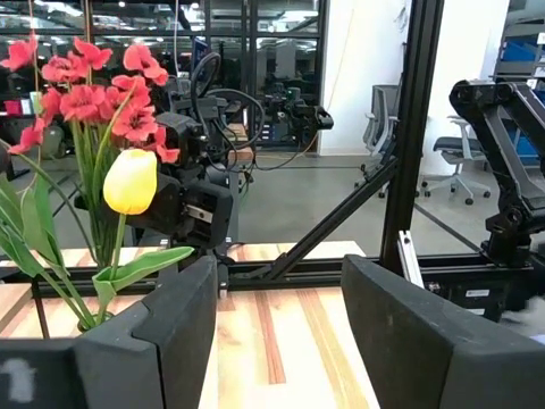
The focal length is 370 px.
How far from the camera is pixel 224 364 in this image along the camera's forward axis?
1.591ft

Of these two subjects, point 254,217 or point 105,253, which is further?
point 254,217

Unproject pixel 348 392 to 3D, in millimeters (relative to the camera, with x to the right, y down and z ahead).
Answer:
(91, 230, 451)

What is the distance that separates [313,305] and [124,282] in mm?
388

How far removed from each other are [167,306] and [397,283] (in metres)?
0.051

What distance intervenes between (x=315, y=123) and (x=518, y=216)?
1.268m

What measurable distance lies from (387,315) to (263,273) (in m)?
0.591

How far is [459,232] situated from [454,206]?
651mm

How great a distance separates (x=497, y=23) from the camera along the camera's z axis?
12.354ft

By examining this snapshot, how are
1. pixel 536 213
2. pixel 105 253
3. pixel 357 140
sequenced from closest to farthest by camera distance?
pixel 105 253 → pixel 536 213 → pixel 357 140

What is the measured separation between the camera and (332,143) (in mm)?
4531

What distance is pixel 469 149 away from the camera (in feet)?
12.048

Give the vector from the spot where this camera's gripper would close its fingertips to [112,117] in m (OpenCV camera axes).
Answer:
(-0.117, -0.082, 0.145)

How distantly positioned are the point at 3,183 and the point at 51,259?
77mm

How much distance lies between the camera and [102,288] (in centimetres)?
30.4

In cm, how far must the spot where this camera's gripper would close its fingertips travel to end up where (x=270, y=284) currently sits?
56.2

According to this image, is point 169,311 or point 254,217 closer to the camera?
point 169,311

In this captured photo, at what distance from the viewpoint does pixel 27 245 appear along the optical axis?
30.4 cm

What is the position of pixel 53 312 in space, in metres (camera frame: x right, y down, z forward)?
(-0.353, 0.175, 0.565)

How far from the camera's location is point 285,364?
49.1 centimetres

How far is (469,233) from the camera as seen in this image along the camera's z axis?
9.646 feet

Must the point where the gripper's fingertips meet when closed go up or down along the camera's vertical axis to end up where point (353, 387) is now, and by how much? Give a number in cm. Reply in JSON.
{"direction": "down", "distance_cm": 20.7}

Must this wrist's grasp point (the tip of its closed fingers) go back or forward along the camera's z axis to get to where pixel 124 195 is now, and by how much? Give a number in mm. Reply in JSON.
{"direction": "forward", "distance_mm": 136}

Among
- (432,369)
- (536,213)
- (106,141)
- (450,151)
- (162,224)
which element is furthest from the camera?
(450,151)

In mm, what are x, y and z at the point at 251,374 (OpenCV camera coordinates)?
(-28, 219, 470)

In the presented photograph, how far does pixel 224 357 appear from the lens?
49.6 cm

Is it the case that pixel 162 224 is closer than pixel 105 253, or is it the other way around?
pixel 105 253
